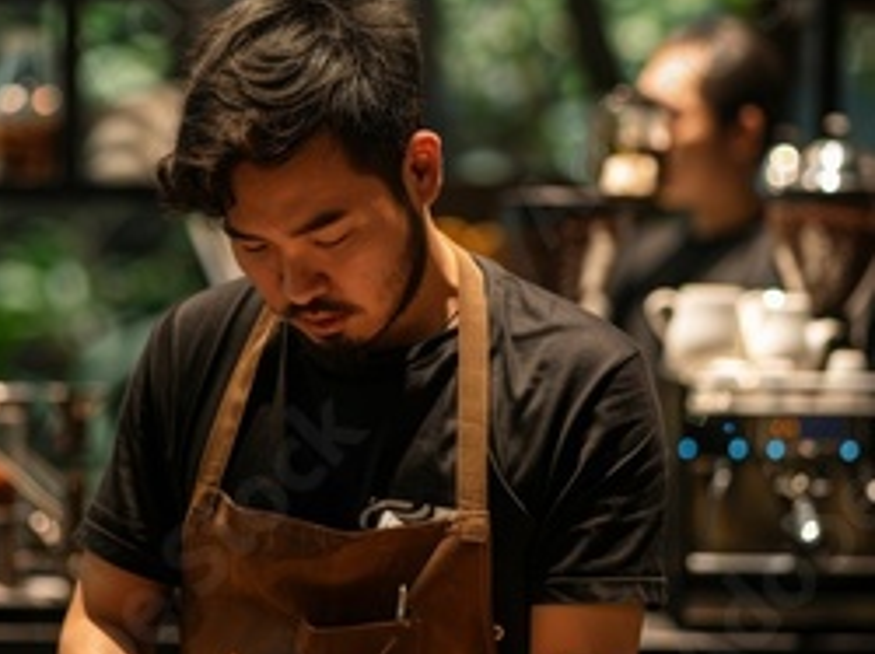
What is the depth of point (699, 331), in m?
5.441
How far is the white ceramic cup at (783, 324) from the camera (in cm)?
539.8
